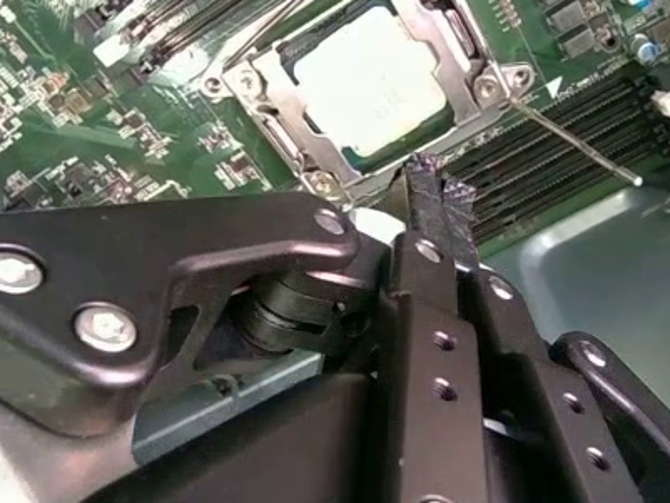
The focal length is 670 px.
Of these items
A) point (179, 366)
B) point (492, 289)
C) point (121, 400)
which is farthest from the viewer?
point (492, 289)

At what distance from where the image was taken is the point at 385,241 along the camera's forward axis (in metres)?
0.128

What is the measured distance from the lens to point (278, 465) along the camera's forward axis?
0.069m

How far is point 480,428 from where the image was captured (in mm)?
78

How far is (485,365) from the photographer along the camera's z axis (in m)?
0.105

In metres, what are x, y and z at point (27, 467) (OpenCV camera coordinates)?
(-0.030, 0.021, 0.066)

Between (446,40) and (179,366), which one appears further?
(446,40)

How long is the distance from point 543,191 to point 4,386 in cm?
22.2

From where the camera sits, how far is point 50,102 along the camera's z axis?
0.241m

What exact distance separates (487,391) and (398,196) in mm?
58

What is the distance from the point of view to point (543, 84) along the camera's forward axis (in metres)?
0.234

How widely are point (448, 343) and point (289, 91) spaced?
0.513 ft

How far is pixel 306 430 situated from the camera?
75mm

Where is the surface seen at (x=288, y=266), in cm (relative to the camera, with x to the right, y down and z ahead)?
(-0.7, 0.2, 10.4)

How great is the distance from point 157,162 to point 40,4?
65 millimetres

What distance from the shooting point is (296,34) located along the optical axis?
8.63 inches

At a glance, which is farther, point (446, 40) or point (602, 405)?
point (446, 40)

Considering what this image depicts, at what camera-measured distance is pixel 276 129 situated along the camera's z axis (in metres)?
0.239

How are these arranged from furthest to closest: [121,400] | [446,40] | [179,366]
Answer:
1. [446,40]
2. [179,366]
3. [121,400]

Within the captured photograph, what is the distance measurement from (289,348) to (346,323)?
0.011m

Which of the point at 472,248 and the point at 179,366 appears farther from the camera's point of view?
the point at 472,248

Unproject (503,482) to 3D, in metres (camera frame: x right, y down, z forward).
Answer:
(0.021, 0.029, 0.081)

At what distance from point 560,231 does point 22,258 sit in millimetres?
227
